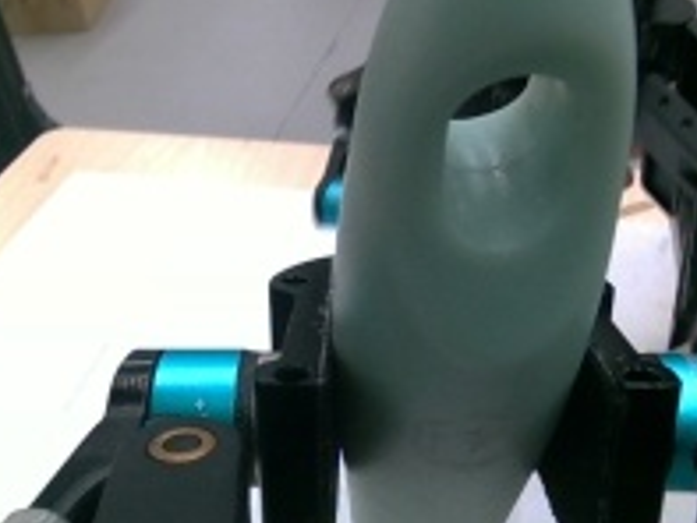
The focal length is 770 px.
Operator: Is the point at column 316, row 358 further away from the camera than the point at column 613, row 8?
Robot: Yes.
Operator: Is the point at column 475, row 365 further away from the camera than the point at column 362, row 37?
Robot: No.
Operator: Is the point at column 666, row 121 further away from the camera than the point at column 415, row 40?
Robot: Yes.
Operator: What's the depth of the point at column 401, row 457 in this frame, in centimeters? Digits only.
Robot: 9
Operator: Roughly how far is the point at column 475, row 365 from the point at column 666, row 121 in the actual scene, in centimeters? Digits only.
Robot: 17
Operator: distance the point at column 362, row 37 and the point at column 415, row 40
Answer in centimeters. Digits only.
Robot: 229
